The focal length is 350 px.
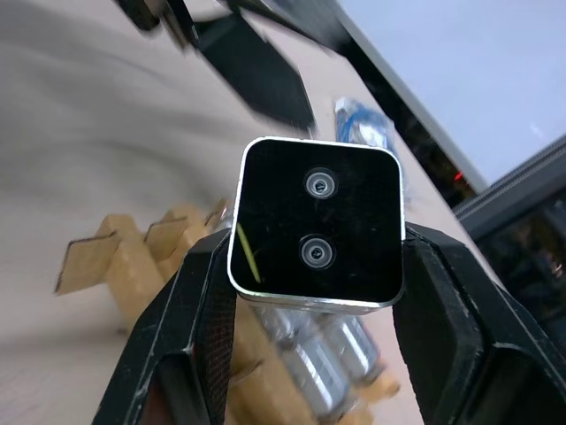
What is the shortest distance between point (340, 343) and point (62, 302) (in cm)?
16.8

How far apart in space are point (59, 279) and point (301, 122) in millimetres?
139

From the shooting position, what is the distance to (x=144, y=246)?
0.186 m

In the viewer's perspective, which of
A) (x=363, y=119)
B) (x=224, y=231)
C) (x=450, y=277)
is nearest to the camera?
(x=450, y=277)

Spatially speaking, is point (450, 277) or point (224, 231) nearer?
point (450, 277)

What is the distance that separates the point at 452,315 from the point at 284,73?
122mm

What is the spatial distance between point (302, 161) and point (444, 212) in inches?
24.86

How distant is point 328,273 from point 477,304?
3.3 cm

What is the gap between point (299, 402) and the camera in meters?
0.193

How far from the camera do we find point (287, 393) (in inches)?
7.59

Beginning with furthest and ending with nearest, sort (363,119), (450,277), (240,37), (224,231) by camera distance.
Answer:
(363,119)
(240,37)
(224,231)
(450,277)

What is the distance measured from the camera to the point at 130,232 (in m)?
0.184

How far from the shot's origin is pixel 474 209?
79.2 centimetres

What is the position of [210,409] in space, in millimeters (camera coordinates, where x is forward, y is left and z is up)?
(67, 13, -39)

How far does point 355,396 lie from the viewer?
21.5cm

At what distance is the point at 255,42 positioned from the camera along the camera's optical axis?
0.498 ft

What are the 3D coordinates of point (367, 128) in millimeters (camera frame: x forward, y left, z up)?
(518, -134, 121)

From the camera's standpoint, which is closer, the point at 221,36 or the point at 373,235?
the point at 373,235

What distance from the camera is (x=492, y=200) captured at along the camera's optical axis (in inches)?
30.49

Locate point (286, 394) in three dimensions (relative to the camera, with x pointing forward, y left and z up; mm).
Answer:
(192, -5, -102)

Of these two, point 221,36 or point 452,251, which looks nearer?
point 452,251

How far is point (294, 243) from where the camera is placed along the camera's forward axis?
0.087 m
